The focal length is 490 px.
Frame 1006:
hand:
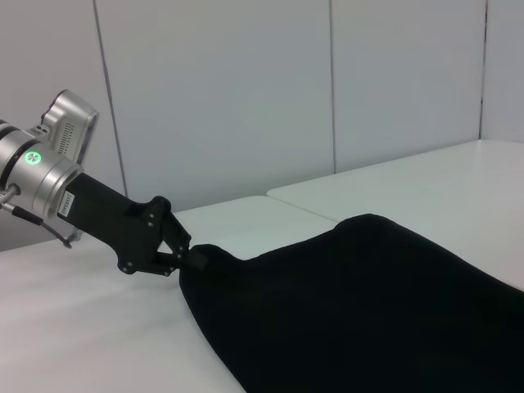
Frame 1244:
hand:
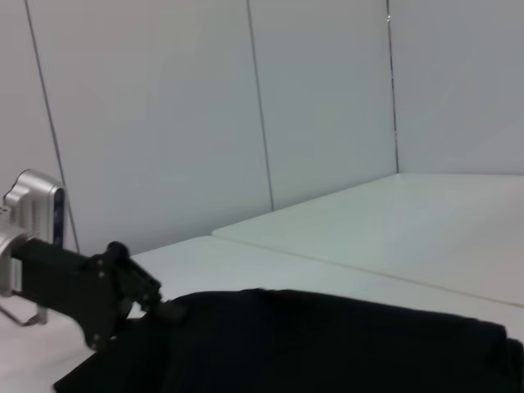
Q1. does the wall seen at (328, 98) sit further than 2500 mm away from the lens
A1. no

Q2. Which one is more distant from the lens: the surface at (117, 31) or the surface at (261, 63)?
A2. the surface at (261, 63)

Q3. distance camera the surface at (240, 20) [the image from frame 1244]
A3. 964 mm

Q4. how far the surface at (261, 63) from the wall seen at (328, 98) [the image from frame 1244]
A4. 188 mm

